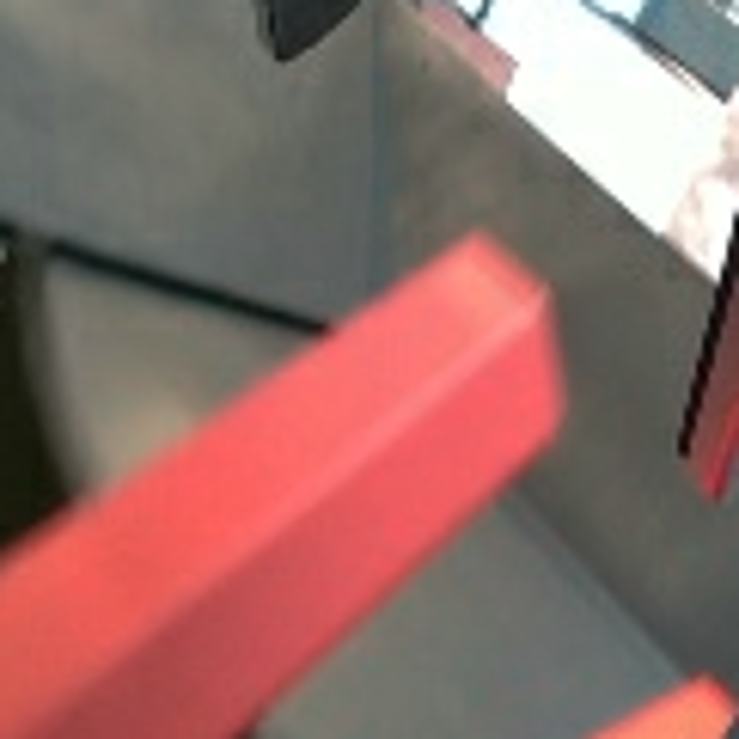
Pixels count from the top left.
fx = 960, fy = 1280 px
The z-distance from the camera to the spot at pixel column 186, row 595 is 4.6 in.
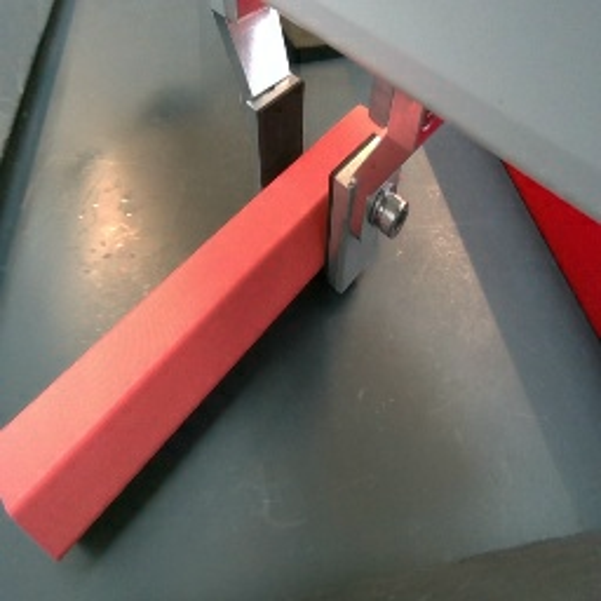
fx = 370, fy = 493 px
The z-distance from the camera to the spot at pixel column 196, row 34 is 9.2 in.
